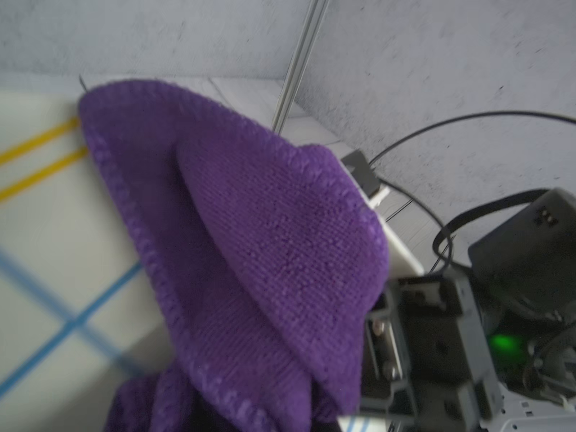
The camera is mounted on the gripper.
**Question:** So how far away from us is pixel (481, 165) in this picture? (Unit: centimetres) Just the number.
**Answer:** 55.9

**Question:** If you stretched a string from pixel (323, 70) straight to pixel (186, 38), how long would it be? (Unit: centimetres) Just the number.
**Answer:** 37.0

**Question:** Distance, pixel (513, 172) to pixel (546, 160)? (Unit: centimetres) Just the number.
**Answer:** 4.9

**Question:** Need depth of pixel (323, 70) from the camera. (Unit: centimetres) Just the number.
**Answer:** 68.7

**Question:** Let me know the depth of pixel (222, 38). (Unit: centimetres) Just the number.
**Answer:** 52.0

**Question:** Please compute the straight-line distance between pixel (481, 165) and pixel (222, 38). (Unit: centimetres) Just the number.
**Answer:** 61.9

